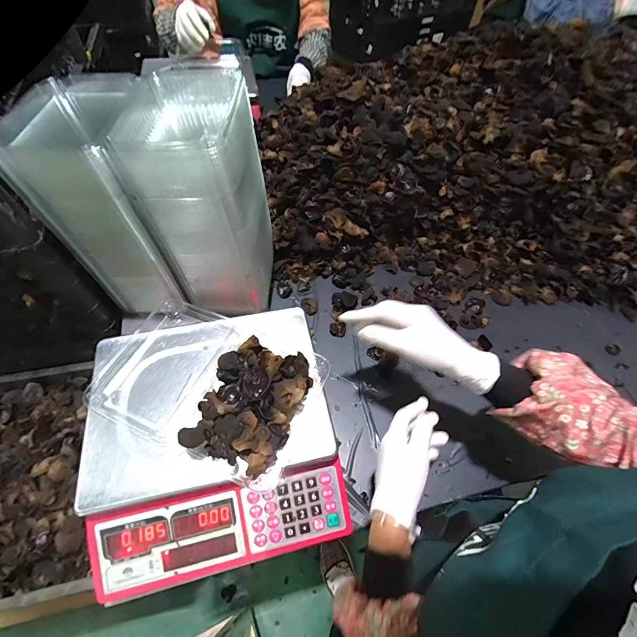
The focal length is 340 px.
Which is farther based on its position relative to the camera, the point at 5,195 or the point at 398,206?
the point at 398,206

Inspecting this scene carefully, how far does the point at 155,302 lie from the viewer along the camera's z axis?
58.9 centimetres

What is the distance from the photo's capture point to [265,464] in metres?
0.37

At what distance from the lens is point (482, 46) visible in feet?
2.31

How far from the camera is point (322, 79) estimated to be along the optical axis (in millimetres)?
743

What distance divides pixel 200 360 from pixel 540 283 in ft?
2.15

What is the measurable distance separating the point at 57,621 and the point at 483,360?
133.4 cm

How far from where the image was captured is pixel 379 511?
0.33 metres

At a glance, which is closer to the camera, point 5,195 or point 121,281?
point 5,195

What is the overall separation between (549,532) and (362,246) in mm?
549

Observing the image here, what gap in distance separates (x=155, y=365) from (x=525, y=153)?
0.73 m

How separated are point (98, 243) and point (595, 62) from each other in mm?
974

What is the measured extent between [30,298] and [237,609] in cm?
104.5

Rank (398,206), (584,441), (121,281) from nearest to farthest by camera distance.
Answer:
(584,441) → (121,281) → (398,206)

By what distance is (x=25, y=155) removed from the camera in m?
0.36

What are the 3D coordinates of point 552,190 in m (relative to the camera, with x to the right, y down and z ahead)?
(0.441, -0.242, 0.643)

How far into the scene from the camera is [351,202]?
645mm

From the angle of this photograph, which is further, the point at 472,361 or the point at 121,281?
the point at 121,281

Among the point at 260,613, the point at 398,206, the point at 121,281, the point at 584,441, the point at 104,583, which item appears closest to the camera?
the point at 584,441

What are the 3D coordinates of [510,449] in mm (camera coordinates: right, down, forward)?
(291, 198, 517)

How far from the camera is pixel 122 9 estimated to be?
1.68m

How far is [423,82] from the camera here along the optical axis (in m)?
0.69

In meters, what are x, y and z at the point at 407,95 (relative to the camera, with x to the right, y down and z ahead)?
(0.181, -0.455, 0.696)
